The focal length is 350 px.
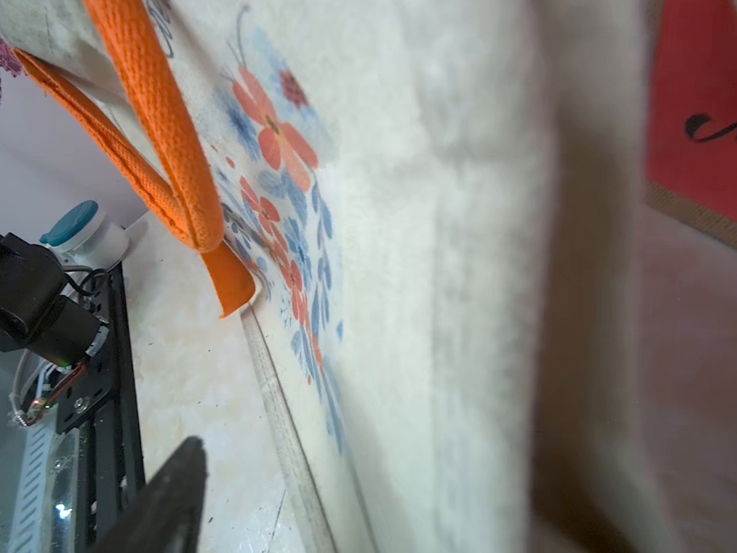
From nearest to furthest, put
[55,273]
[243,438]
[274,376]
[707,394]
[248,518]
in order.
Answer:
[707,394] → [248,518] → [243,438] → [274,376] → [55,273]

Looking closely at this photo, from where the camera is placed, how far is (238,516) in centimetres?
23.7

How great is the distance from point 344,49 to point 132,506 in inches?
3.42

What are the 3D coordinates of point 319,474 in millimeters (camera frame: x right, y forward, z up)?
(-34, 236, -120)

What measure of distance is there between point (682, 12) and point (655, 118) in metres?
0.063

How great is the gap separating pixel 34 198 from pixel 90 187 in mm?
86

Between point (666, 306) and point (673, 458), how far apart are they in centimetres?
8.1

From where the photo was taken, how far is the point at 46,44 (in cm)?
16.0

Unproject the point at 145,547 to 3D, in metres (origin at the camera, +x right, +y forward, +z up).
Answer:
(-0.042, 0.063, -0.047)

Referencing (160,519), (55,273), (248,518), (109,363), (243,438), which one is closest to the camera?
(160,519)

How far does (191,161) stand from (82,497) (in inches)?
12.96

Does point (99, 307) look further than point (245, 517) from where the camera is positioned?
Yes

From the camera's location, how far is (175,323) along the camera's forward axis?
375 mm

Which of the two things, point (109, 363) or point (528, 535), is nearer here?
point (528, 535)

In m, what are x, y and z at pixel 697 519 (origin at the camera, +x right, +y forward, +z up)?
(0.138, 0.183, -0.096)

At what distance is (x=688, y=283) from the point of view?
241 mm

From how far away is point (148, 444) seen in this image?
0.293m

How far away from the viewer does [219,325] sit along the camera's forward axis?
350 millimetres

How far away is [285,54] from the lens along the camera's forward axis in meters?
0.057

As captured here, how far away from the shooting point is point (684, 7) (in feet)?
0.671

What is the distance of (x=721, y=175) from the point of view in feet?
0.800

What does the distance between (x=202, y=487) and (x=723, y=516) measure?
215 mm

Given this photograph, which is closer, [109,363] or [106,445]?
[106,445]
